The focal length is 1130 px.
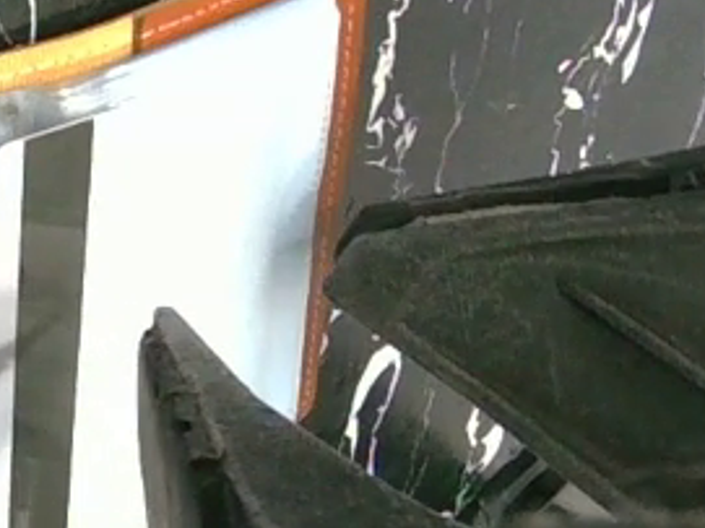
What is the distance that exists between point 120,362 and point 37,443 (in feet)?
0.061

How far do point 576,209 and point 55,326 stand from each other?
0.081 meters

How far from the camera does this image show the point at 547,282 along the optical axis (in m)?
0.185

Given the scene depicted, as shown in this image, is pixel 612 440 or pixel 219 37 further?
pixel 612 440

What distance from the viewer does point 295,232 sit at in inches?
8.05

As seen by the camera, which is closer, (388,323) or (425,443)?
(388,323)

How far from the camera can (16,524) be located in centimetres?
16.8

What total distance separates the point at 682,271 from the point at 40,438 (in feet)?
0.320

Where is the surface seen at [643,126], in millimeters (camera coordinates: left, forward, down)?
(-85, 370, -42)

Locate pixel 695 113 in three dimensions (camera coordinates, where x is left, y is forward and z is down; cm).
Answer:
(-10.9, 40.6, -5.1)

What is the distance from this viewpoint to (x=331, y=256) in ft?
0.744

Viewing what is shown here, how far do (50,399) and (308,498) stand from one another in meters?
0.086

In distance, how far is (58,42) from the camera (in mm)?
146

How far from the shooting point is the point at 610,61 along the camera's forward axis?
0.325m

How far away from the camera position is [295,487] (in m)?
0.088

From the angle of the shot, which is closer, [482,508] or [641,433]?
[641,433]

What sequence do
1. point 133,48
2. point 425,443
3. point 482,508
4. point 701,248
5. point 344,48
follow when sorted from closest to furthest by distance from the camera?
point 133,48, point 701,248, point 344,48, point 425,443, point 482,508

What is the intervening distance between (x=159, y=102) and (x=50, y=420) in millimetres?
50

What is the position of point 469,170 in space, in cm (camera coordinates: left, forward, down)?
(-2.6, 27.9, -2.2)

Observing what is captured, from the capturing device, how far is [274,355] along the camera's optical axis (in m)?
0.216

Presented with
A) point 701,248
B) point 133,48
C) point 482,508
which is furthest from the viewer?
point 482,508

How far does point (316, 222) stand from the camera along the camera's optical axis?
209 mm

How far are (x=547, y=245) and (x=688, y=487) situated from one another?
4.1 centimetres
